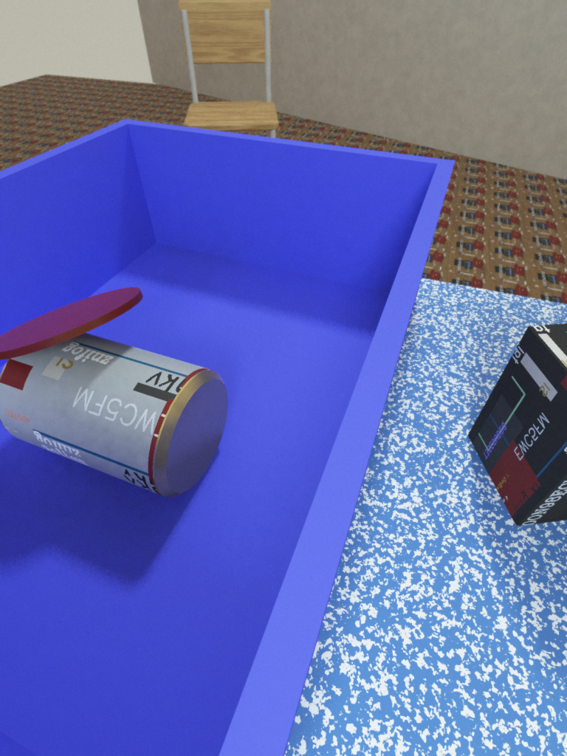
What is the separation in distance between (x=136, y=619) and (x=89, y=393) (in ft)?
0.370

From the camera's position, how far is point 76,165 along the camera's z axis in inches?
13.13

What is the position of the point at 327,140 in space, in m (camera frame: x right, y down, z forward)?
(0.340, -1.839, 3.142)

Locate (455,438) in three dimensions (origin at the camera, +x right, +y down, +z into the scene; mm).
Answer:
(117, 41, 276)

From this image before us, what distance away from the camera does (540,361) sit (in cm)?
20.2

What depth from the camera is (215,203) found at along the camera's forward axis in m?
0.394

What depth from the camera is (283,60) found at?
11.193 ft

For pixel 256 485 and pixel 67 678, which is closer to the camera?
pixel 67 678

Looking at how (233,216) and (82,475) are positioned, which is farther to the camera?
(233,216)

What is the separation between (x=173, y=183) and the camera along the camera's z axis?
1.303 ft

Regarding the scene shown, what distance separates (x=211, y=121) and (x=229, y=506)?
2.089 metres

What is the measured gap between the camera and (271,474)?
0.253 meters

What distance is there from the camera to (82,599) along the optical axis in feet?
0.669

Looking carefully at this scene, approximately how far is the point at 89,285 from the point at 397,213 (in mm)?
285

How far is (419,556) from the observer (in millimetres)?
222

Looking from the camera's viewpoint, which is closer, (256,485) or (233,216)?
(256,485)

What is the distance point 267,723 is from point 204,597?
0.134 metres
